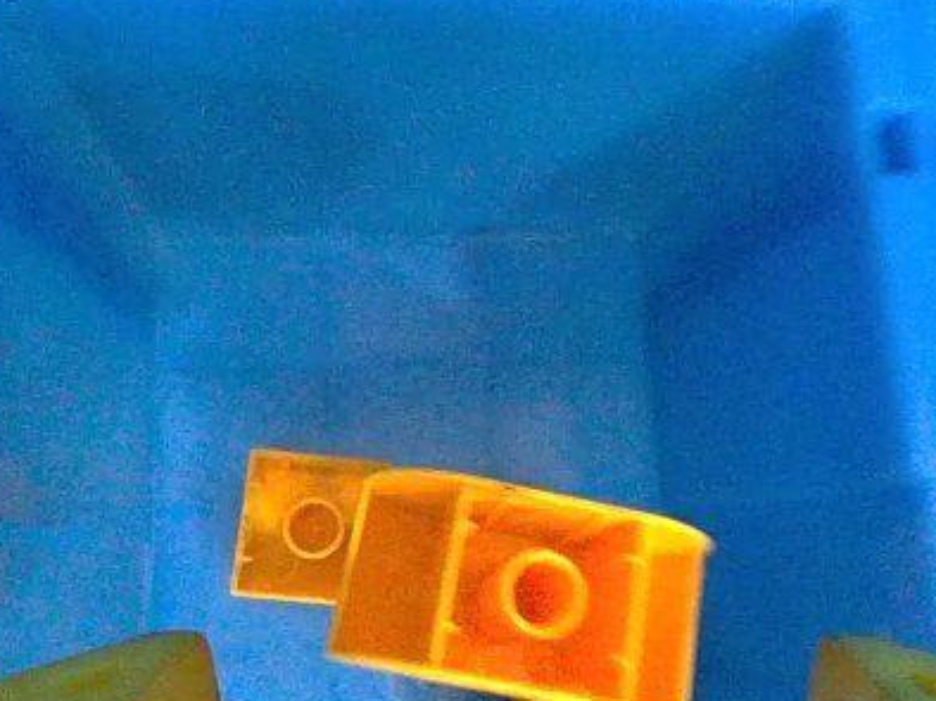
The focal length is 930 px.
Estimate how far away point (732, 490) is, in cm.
19.4
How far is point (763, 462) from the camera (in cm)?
18.0
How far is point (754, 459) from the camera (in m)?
0.184
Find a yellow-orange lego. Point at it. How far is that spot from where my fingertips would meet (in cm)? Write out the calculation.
Where the fingertips would meet: pixel (509, 685), depth ≈ 9.3 cm
Yellow-orange lego: pixel (492, 585), depth ≈ 14.5 cm
Ahead = object depth - fingertip depth = 14.5 - 9.3 = 5.2 cm
Right of the fingertips ≈ -0.2 cm
Down from the fingertips ≈ 0.3 cm
Straight-line distance = sqrt(ahead^2 + right^2 + down^2) = sqrt(5.2^2 + (-0.2)^2 + 0.3^2) = 5.2 cm
